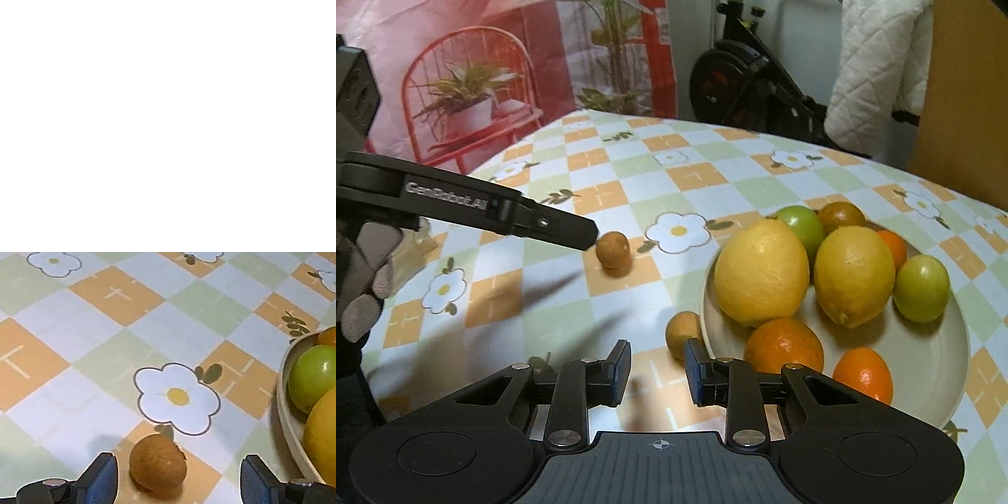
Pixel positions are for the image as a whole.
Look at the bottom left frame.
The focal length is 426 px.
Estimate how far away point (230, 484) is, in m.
0.230
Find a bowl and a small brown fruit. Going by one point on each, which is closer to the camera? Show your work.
Bowl: pixel (282, 400), depth ≈ 25.1 cm
Small brown fruit: pixel (158, 462), depth ≈ 19.6 cm
Comparison: 19.6 < 25.1
Answer: small brown fruit
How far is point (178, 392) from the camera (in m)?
0.264
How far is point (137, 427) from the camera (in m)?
0.236
